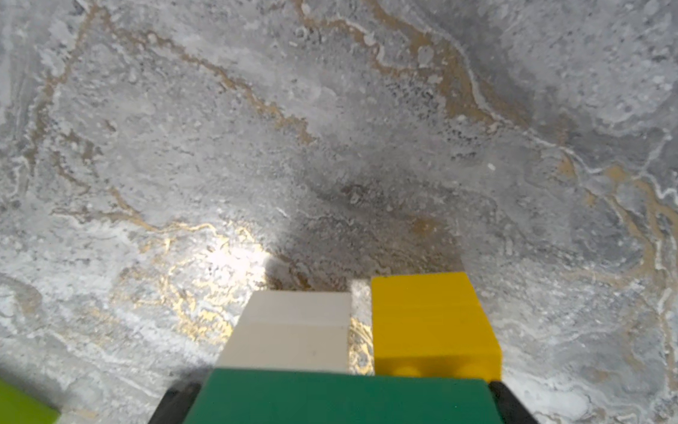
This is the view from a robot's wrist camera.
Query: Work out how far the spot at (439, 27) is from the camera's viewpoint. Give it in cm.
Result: 11.2
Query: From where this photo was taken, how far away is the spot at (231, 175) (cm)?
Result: 13.0
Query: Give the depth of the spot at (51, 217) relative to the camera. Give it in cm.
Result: 13.9
